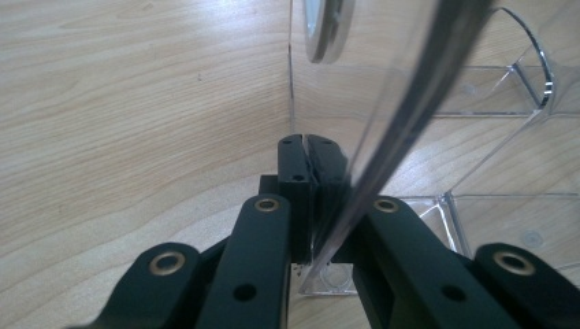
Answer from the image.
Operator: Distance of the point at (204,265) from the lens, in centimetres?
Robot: The point at (204,265) sits about 6.3 cm away.
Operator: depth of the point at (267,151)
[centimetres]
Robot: I'd estimate 16.9 cm.
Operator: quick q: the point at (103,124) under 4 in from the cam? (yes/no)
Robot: no
